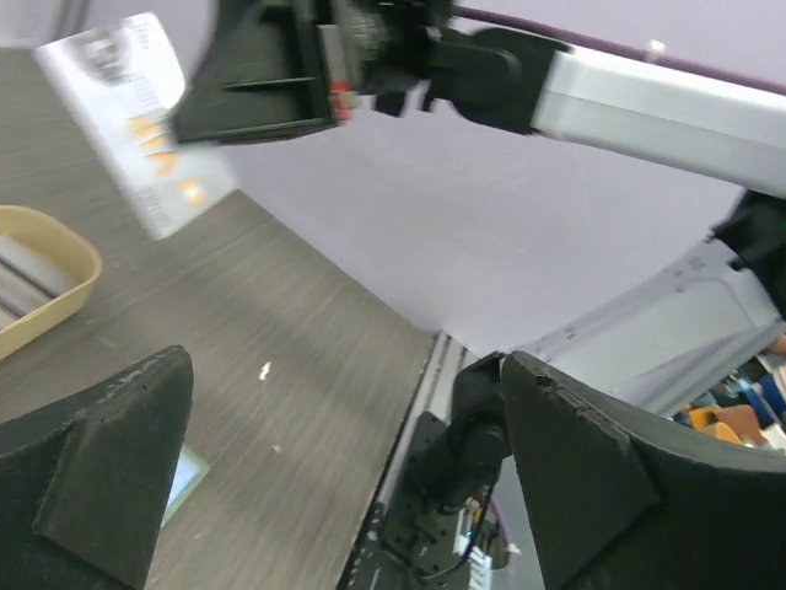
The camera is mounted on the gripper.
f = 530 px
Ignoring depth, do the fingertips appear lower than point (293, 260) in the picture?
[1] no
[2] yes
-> [2] yes
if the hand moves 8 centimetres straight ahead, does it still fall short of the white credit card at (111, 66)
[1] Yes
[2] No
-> [1] Yes
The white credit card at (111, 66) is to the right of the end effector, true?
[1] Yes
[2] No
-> [2] No
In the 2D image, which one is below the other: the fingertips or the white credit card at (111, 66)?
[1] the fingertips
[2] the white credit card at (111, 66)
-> [1] the fingertips
